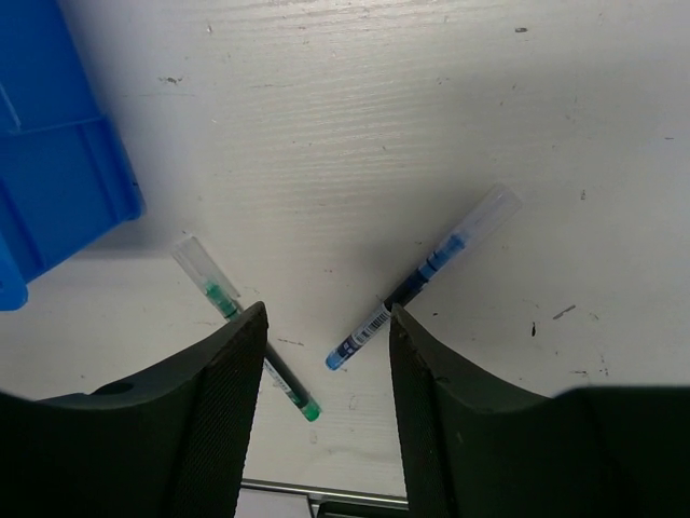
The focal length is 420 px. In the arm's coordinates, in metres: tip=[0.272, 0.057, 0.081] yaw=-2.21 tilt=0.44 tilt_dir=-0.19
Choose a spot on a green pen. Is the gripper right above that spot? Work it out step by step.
Green pen: pixel (190, 254)
Spot straight below the gripper: (362, 231)
Gap right in the image: about -0.098 m
Gap up in the image: about -0.023 m
Image right, in the arm's axes = (cos(yaw), sin(yaw)) = (cos(-2.21), sin(-2.21)) = (-0.597, -0.803)
Image up, in the arm's axes = (-sin(yaw), cos(yaw)) = (0.803, -0.597)
Move = gap right * image right + gap up * image up = -0.098 * (-0.597, -0.803) + (-0.023) * (0.803, -0.597) = (0.040, 0.092) m
New position = tip + move = (0.272, 0.057) + (0.040, 0.092) = (0.312, 0.149) m
Length of the move = sqrt(0.040^2 + 0.092^2) = 0.100 m
Lined up (within 0.02 m)? 0.100 >= 0.02, so no
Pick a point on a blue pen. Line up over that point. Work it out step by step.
Blue pen: pixel (499, 204)
Spot straight below the gripper: (362, 231)
Gap right in the image: about 0.063 m
Gap up in the image: about 0.019 m
Image right, in the arm's axes = (cos(yaw), sin(yaw)) = (cos(-2.21), sin(-2.21)) = (-0.597, -0.803)
Image up, in the arm's axes = (-sin(yaw), cos(yaw)) = (0.803, -0.597)
Move = gap right * image right + gap up * image up = 0.063 * (-0.597, -0.803) + 0.019 * (0.803, -0.597) = (-0.022, -0.062) m
New position = tip + move = (0.272, 0.057) + (-0.022, -0.062) = (0.250, -0.005) m
Length of the move = sqrt((-0.022)^2 + (-0.062)^2) = 0.066 m
Lined up to begin with (within 0.02 m)? 0.066 >= 0.02, so no
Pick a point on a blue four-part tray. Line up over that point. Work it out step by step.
Blue four-part tray: pixel (68, 183)
Spot straight below the gripper: (362, 231)
Gap right in the image: about -0.127 m
Gap up in the image: about 0.028 m
Image right, in the arm's axes = (cos(yaw), sin(yaw)) = (cos(-2.21), sin(-2.21)) = (-0.597, -0.803)
Image up, in the arm's axes = (-sin(yaw), cos(yaw)) = (0.803, -0.597)
Move = gap right * image right + gap up * image up = -0.127 * (-0.597, -0.803) + 0.028 * (0.803, -0.597) = (0.098, 0.085) m
New position = tip + move = (0.272, 0.057) + (0.098, 0.085) = (0.370, 0.142) m
Length of the move = sqrt(0.098^2 + 0.085^2) = 0.130 m
Lined up to begin with (within 0.02 m)? 0.130 >= 0.02, so no
